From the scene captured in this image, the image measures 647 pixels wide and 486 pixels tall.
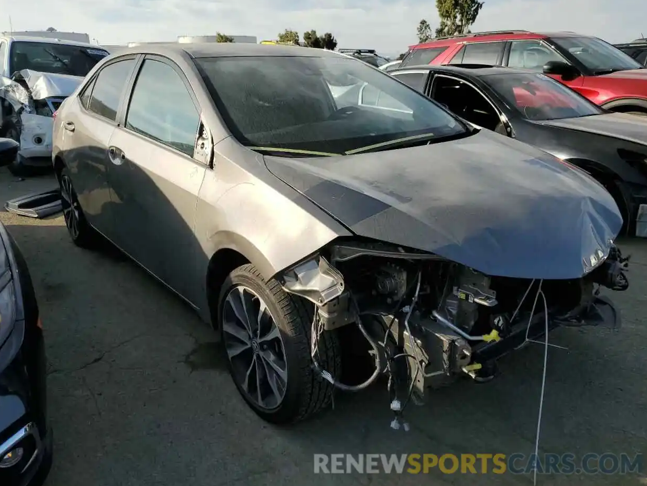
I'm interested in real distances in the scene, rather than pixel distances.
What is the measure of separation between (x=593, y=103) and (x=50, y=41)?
8.25m

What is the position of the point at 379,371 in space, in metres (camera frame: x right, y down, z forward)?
(0.23, 0.52, 2.21)

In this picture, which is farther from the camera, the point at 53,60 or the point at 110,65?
the point at 53,60

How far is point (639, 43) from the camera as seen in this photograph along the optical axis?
35.6 ft

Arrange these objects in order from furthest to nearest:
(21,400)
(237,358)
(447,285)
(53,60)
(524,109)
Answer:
(53,60) > (524,109) > (237,358) > (447,285) > (21,400)

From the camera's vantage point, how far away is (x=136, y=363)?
311cm

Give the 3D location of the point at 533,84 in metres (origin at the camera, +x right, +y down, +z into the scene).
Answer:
(2.18, -1.65, 5.64)

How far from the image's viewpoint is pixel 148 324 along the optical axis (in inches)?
139

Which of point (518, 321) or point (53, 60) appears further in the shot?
point (53, 60)

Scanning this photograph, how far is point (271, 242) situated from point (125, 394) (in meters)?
1.28

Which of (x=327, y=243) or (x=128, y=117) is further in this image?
(x=128, y=117)

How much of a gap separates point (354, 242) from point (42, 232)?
13.7 feet

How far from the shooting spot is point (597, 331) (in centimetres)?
341

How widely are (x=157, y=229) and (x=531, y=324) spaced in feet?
6.77

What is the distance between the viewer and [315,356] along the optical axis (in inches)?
89.5

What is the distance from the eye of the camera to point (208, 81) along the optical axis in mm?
2922

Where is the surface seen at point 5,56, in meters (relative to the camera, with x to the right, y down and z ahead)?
(-5.00, -2.92, 8.50)

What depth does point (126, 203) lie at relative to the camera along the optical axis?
3.41 metres

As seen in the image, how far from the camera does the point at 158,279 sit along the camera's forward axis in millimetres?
3364

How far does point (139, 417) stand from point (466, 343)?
5.38ft

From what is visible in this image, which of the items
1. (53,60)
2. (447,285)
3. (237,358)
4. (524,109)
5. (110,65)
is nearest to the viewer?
(447,285)

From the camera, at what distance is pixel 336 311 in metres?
2.12

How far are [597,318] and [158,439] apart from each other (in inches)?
84.0
